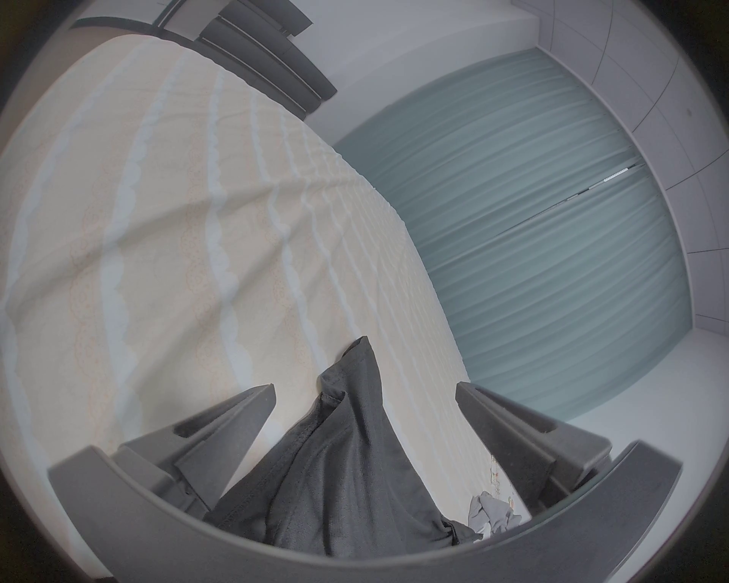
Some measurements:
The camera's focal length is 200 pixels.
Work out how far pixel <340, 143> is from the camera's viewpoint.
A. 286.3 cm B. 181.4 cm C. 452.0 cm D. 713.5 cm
B
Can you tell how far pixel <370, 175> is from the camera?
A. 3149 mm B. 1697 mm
B
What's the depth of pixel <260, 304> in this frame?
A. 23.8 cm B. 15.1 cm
B
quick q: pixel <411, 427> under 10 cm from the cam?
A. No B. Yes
A
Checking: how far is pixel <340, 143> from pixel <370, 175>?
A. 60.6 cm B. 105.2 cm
A
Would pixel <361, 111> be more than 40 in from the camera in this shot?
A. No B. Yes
B
